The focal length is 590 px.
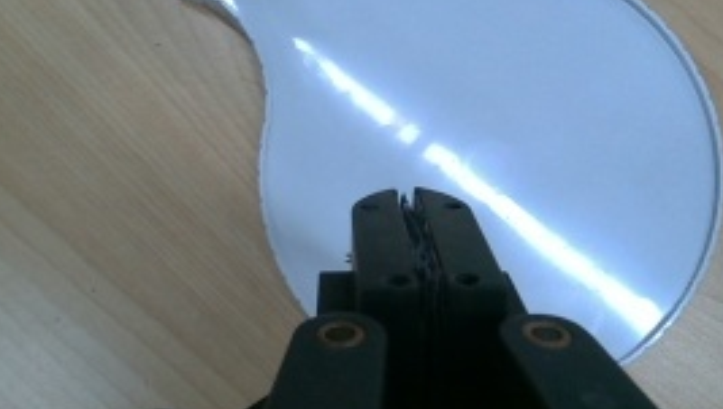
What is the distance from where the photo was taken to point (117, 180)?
23.6 cm

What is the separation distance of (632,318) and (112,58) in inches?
8.88

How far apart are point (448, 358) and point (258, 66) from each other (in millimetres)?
181

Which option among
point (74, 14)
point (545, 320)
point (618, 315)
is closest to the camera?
point (545, 320)

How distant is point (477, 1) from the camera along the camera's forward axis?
225mm

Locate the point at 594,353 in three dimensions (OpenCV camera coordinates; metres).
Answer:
(0.027, 0.017, 0.068)

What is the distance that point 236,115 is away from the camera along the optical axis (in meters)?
0.235

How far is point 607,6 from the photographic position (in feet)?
0.727

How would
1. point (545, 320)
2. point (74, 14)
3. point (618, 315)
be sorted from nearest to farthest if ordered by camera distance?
point (545, 320) < point (618, 315) < point (74, 14)

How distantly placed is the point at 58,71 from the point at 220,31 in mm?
69

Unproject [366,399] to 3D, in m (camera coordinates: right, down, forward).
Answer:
(0.001, 0.020, 0.060)

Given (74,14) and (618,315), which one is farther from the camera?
(74,14)

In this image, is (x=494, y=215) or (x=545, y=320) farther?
(x=494, y=215)

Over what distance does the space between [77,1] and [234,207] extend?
109mm

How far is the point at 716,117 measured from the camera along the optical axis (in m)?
0.215

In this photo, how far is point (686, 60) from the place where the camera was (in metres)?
0.217

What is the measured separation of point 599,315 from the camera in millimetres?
214

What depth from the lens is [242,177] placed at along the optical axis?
233 millimetres

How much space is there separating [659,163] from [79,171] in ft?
0.738

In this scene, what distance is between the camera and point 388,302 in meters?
0.082

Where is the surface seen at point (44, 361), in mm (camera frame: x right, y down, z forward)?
(-126, 63, 232)

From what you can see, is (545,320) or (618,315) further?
(618,315)

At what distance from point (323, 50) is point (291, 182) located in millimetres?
52
